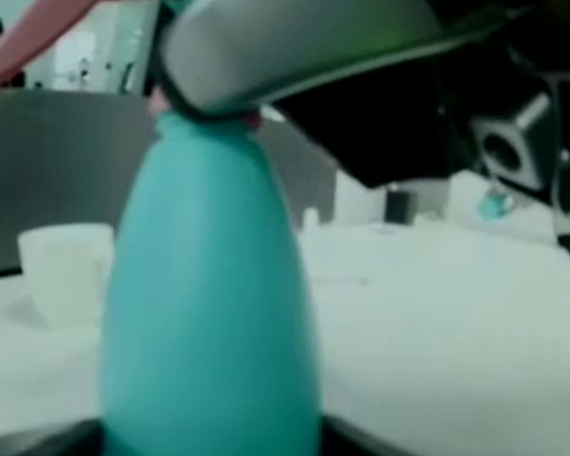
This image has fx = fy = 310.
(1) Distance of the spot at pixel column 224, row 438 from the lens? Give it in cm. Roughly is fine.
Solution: Its depth is about 6 centimetres.
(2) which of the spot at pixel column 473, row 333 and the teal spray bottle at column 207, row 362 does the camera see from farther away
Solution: That would be the spot at pixel column 473, row 333.
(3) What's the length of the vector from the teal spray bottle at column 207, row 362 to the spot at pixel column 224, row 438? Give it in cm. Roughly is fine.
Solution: Around 2 centimetres.
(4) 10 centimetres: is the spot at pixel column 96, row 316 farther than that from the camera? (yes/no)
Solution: Yes.
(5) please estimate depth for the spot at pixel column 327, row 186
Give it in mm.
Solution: 821 millimetres.
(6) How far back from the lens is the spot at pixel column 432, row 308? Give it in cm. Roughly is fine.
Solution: The depth is 32 centimetres.
